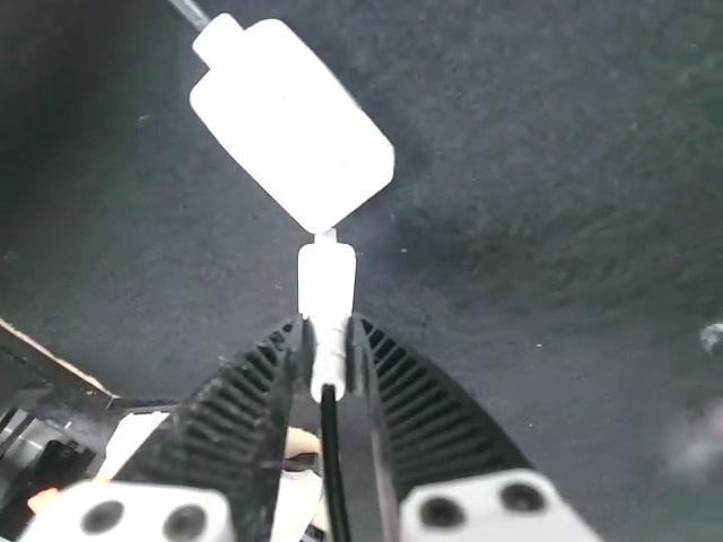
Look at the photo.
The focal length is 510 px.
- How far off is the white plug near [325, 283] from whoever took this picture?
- 13 centimeters
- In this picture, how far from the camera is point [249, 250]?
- 17 centimeters
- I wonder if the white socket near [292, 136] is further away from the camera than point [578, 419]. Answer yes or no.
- No
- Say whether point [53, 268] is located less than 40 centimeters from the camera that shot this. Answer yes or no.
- Yes
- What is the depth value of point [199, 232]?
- 17 centimeters
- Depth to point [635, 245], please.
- 15 centimeters
